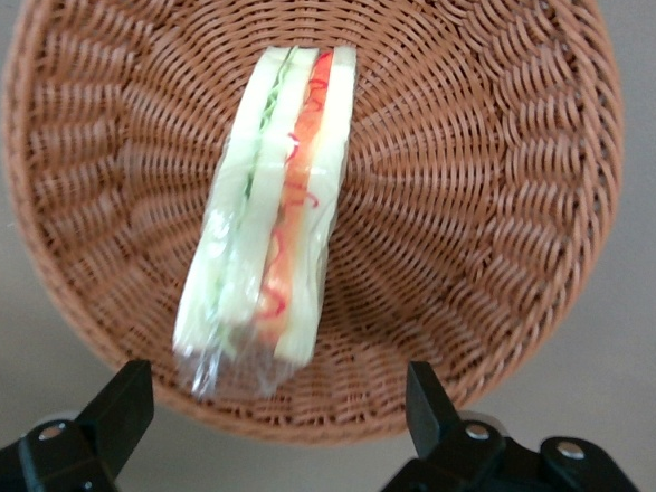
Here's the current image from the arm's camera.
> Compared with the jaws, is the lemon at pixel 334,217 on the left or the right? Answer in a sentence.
I can't find the lemon in this picture.
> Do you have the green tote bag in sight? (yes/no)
no
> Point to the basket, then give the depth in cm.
490,179, 23 cm
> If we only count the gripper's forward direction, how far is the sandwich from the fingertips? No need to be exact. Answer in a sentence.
The axial distance from the jaws to the sandwich is 2 cm.
